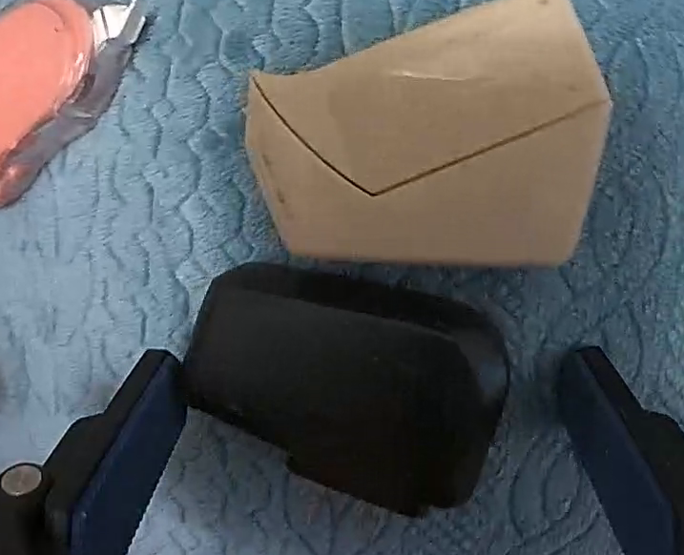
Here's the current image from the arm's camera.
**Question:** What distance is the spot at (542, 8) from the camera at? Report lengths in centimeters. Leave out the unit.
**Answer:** 8.3

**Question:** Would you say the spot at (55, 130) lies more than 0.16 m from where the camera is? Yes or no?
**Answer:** no

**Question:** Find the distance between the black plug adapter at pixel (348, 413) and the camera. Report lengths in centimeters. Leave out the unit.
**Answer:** 10.4

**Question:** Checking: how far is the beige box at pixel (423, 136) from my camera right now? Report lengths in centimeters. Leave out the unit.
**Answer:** 9.1

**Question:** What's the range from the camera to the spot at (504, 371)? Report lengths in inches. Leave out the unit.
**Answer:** 3.9

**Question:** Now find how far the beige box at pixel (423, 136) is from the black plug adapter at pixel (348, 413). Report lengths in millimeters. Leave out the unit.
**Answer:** 50

